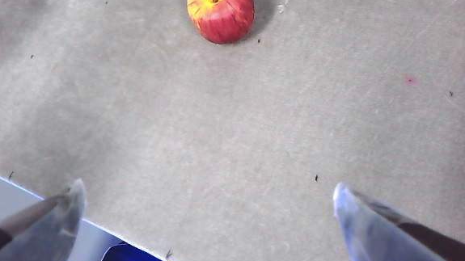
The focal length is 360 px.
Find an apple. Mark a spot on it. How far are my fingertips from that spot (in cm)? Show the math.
Where the fingertips would meet: at (212, 193), depth ≈ 13.4 cm
Apple: at (219, 1), depth ≈ 36.9 cm
Ahead = object depth − fingertip depth = 36.9 − 13.4 = 23.5 cm
Right of the fingertips ≈ 0.7 cm
Down from the fingertips ≈ -15.0 cm
Distance = √(ahead² + right² + down²) = √(23.5² + 0.7² + (-15.0)²) = 27.9 cm
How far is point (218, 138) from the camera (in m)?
0.388
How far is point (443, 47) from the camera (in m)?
0.363
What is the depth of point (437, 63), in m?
0.360
